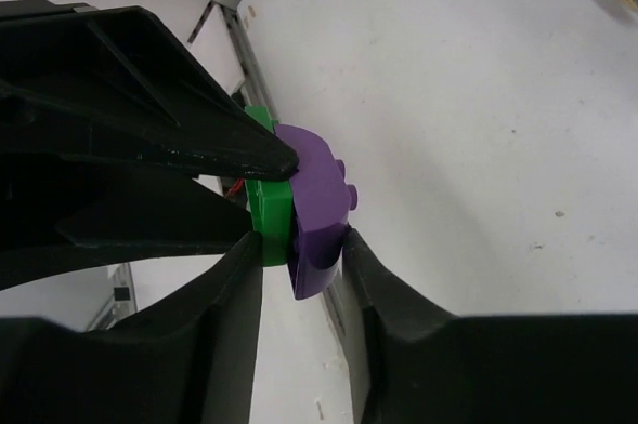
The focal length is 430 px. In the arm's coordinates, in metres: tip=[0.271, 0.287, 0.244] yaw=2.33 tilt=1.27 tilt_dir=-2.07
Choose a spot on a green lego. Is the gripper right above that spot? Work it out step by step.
Green lego: at (270, 199)
Where the gripper would land: (538, 267)
Offset right in the picture ~ 0.003 m
Offset up in the picture ~ 0.011 m
Picture right, in the arm's axes = (cos(yaw), sin(yaw)) = (cos(2.33), sin(2.33)) = (-0.688, 0.725)
Picture up, in the arm's axes = (-sin(yaw), cos(yaw)) = (-0.725, -0.688)
Move = offset right * picture right + offset up * picture up = 0.003 * (-0.688, 0.725) + 0.011 * (-0.725, -0.688) = (-0.010, -0.005) m
Target = tip + move = (0.271, 0.287) + (-0.010, -0.005) = (0.261, 0.282) m
Distance to move = sqrt((-0.010)**2 + (-0.005)**2) = 0.011 m
Lined up (within 0.02 m)? 0.011 < 0.02, so yes
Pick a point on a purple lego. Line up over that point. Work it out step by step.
Purple lego: at (323, 199)
Where the gripper would land: (538, 267)
Offset right in the picture ~ 0.015 m, after correcting for the viewing angle (in raw pixels, the point is left of the landing spot)
Offset up in the picture ~ 0.011 m
Picture right, in the arm's axes = (cos(yaw), sin(yaw)) = (cos(2.33), sin(2.33)) = (-0.688, 0.725)
Picture up, in the arm's axes = (-sin(yaw), cos(yaw)) = (-0.725, -0.688)
Move = offset right * picture right + offset up * picture up = 0.015 * (-0.688, 0.725) + 0.011 * (-0.725, -0.688) = (-0.018, 0.003) m
Target = tip + move = (0.271, 0.287) + (-0.018, 0.003) = (0.253, 0.290) m
Distance to move = sqrt((-0.018)**2 + 0.003**2) = 0.018 m
Already lined up (within 0.02 m)? 0.018 < 0.02, so yes
